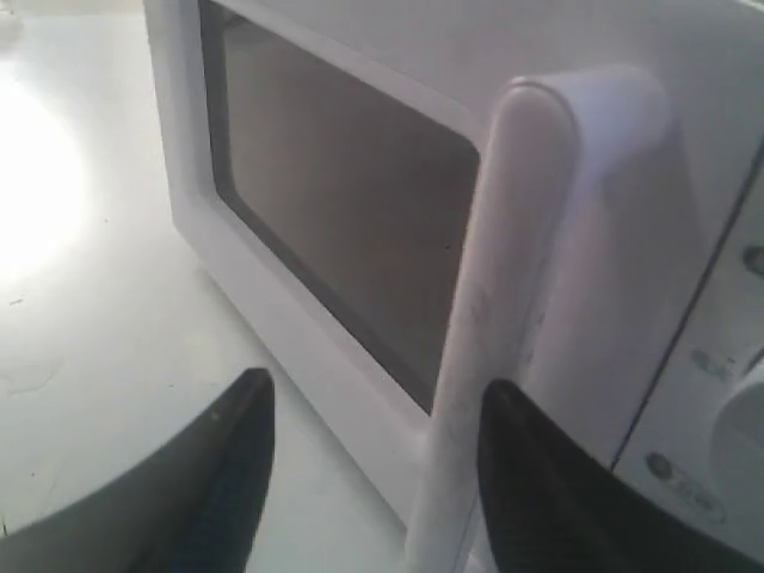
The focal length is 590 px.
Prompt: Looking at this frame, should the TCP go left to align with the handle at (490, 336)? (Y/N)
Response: N.

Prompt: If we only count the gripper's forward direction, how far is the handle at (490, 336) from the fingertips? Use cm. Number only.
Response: 1.1

